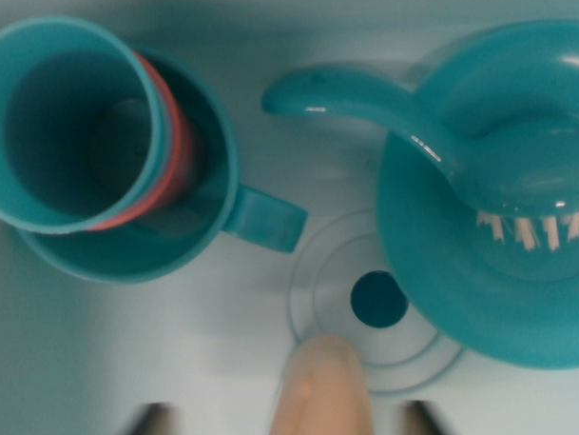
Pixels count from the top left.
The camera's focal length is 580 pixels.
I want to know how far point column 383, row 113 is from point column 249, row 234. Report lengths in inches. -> Around 1.9 in, point to point.
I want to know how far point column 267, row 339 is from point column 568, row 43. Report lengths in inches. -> Around 4.9 in, point to point.
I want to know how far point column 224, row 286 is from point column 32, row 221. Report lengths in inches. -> Around 3.1 in, point to point.
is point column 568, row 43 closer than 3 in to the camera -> no
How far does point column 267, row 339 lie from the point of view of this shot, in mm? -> I'd say 186 mm.
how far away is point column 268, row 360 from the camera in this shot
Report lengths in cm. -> I'd say 18.6 cm.
